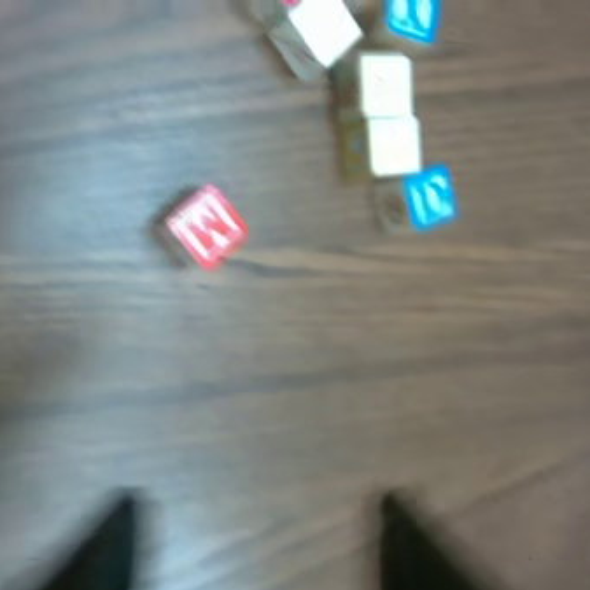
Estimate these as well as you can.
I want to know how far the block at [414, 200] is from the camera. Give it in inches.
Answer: Approximately 12.2 inches.
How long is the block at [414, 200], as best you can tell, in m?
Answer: It's about 0.043 metres long.
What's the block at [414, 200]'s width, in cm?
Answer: I'd estimate 3.0 centimetres.
